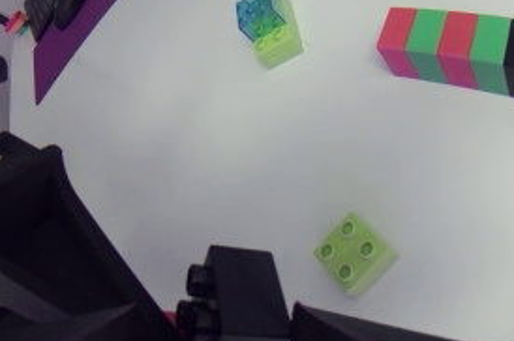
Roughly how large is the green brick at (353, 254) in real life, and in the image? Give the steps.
Physical size: about 3.1 cm
Edges: (332, 277), (375, 233)
Apparent size = sqrt((375 - 332)^2 + (277 - 233)^2) = 62 px
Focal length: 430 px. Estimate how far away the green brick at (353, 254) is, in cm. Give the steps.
Distance from the camera = focal length * physical size / apparent size = 430 * 3.1 / 62 = 21.5 cm
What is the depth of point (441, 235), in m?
0.199
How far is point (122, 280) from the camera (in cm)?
13.0
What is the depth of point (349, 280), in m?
0.204
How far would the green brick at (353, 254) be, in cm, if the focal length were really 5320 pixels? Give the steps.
Distance from the camera = focal length * physical size / apparent size = 5320 * 3.1 / 62 = 266.0 cm
